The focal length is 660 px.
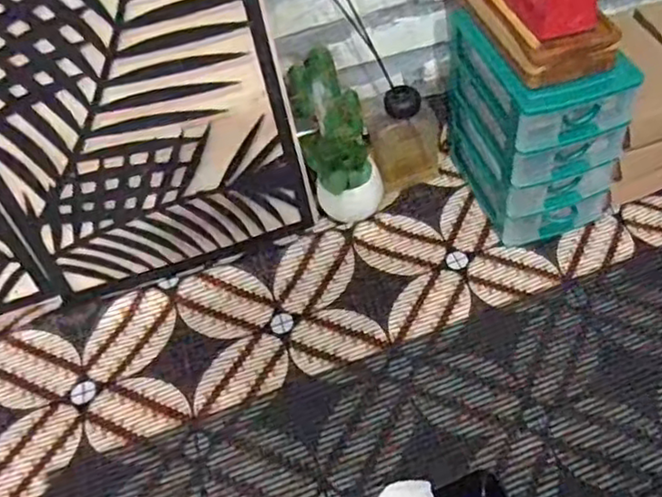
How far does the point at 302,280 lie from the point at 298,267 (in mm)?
18

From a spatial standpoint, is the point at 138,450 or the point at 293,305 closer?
the point at 138,450

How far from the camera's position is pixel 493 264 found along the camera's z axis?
746mm

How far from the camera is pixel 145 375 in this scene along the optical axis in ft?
2.367

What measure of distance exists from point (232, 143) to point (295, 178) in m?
0.087

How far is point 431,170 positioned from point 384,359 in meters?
0.270

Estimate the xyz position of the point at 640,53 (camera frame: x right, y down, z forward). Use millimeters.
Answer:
(378, -236, 757)

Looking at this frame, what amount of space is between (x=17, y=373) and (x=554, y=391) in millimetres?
560

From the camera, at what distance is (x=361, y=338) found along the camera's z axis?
709mm

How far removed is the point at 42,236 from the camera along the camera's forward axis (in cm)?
73.8

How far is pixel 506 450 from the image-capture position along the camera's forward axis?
60.4cm

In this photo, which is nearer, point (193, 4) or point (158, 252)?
point (193, 4)

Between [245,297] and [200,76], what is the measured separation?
249mm

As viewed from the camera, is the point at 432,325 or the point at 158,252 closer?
the point at 432,325

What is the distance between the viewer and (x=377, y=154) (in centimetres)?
80.7

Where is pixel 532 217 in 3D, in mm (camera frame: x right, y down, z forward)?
(232, -35, 725)

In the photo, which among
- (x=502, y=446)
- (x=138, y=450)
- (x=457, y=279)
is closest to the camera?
(x=502, y=446)

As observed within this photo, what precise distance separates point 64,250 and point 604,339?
58.7cm

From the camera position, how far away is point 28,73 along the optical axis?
62.9 cm

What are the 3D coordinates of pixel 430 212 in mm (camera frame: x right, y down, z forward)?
(128, -45, 810)

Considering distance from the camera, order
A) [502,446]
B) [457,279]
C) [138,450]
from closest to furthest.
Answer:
[502,446]
[138,450]
[457,279]

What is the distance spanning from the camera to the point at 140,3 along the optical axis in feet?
2.022

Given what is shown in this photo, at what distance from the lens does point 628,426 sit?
0.598 metres
